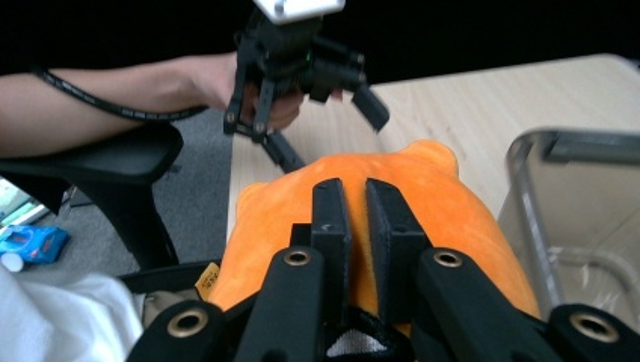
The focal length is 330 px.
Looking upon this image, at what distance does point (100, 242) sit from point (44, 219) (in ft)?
0.95

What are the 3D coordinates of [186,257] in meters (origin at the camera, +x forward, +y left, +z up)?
(1.117, 0.454, -0.257)

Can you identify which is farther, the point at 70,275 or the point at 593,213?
the point at 70,275

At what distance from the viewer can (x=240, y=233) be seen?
107 millimetres

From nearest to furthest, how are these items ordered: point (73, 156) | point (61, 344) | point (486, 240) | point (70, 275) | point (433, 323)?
point (433, 323) → point (486, 240) → point (61, 344) → point (73, 156) → point (70, 275)

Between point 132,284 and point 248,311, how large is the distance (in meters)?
0.56

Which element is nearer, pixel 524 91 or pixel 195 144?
pixel 524 91

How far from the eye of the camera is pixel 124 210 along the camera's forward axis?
0.45 m

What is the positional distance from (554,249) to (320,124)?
30.5cm

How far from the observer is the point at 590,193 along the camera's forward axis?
0.863ft

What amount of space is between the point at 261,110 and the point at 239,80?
0.121ft

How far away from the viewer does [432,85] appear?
1.635 ft

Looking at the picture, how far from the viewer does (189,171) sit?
1.38 metres

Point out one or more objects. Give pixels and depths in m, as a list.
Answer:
- chair armrest [97,162]: 0.355 m
- box [527,204]: 0.197 m
- plush toy [444,204]: 0.100 m

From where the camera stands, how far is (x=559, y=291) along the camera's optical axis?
0.538ft

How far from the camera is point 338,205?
0.284ft

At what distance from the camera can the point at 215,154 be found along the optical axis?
1432mm

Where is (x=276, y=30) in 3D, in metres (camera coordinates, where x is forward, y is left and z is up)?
(0.238, 0.031, 0.110)
